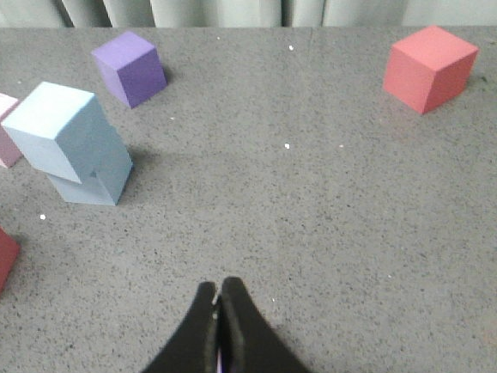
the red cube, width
roughly 0.095 m
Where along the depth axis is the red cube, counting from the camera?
roughly 0.433 m
